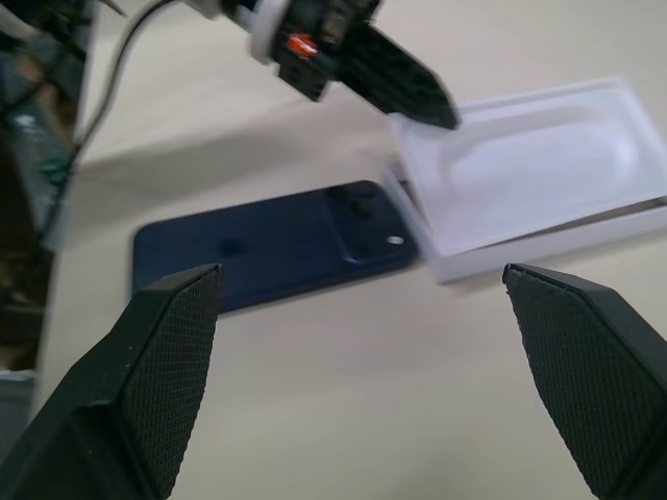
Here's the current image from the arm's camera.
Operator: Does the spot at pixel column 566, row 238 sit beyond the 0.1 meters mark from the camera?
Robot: yes
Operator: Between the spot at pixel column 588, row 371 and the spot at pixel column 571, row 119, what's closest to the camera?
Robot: the spot at pixel column 588, row 371
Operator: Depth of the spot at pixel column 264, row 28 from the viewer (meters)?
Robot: 0.201 meters
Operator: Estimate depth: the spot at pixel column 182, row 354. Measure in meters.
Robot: 0.074 meters
